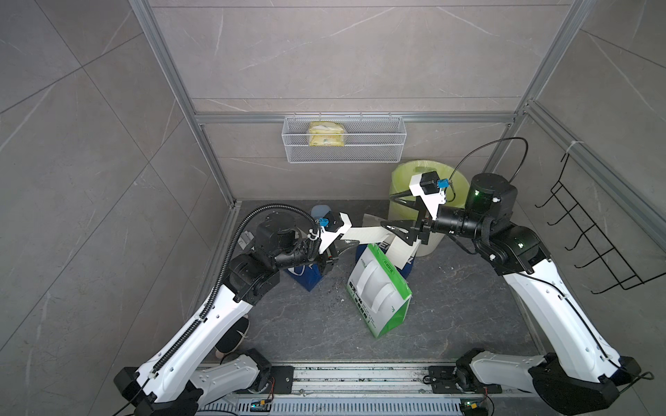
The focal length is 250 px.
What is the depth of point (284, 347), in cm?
81.6
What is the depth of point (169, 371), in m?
0.382
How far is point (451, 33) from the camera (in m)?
0.749
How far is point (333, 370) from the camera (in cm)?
78.4
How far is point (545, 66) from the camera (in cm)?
80.0
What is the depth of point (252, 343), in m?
0.821
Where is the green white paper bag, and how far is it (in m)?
(382, 295), 0.685 m
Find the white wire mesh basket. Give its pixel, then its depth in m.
(362, 142), 0.902 m
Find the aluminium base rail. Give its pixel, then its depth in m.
(287, 388), 0.734 m
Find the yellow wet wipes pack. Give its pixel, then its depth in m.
(321, 133), 0.887 m
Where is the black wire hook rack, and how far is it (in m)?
(607, 256), 0.653 m
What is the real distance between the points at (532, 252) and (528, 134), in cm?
72.4
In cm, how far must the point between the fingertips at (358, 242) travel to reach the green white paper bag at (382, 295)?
19.6
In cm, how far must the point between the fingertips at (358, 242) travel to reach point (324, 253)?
10.6
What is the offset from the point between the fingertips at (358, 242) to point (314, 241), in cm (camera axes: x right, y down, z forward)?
-9.6, -0.7, -6.0
